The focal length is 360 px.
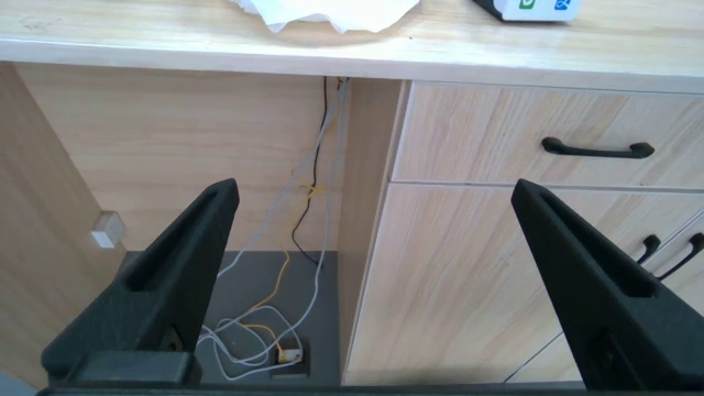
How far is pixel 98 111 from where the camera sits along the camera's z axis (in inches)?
36.00

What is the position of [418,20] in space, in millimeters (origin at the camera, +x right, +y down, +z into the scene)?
(73, -205, 402)

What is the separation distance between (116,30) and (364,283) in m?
0.478

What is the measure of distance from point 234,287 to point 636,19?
1.220 meters

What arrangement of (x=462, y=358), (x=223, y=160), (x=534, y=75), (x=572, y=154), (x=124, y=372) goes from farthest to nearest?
1. (x=223, y=160)
2. (x=462, y=358)
3. (x=572, y=154)
4. (x=534, y=75)
5. (x=124, y=372)

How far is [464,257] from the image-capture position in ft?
1.808

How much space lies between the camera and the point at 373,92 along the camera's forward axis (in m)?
0.550

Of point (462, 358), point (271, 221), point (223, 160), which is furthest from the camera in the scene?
point (271, 221)

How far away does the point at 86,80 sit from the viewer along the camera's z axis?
0.856m

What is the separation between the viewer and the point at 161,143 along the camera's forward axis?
99.5 cm

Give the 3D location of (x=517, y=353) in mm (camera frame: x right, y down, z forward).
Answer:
(372, 337, 820)

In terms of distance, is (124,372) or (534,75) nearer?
(124,372)

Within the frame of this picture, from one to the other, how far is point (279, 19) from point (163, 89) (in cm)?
66.9

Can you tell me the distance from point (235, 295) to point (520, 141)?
108.8 cm

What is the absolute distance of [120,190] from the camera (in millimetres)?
1115

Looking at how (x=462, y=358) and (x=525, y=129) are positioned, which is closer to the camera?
(x=525, y=129)

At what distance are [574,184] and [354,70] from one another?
11.59 inches

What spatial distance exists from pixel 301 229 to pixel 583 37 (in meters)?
1.026

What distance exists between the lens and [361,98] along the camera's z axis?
681mm

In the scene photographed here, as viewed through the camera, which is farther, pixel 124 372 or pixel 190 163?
pixel 190 163

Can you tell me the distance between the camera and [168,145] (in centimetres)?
99.9

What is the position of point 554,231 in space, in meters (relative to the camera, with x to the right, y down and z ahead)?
(0.061, 0.008, 0.109)

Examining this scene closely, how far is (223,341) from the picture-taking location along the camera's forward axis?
1.139 m
